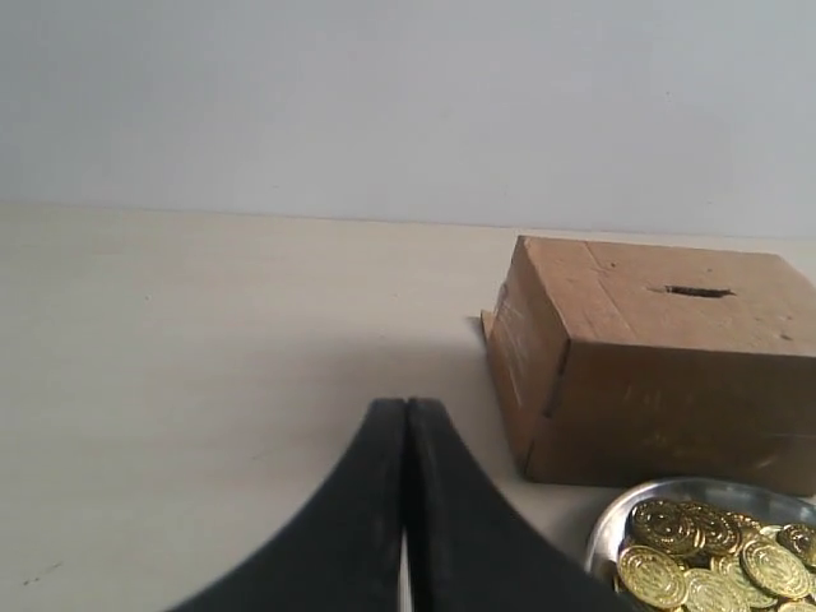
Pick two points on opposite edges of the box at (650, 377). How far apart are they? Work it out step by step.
Real size ≈ 15.8 cm
Edge pixels: (646, 480), (656, 246)
Size in the image = sqrt((656 - 646)^2 + (480 - 246)^2) = 234 px
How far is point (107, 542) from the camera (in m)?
0.317
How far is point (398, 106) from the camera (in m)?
0.635
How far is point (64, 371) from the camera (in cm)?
42.5
